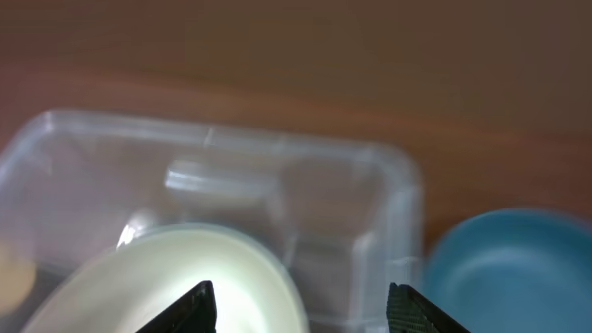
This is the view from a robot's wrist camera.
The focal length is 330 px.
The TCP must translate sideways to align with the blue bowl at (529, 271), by 202 mm right.
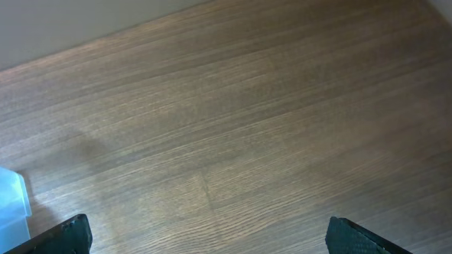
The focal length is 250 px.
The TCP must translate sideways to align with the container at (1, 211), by 261 mm left.
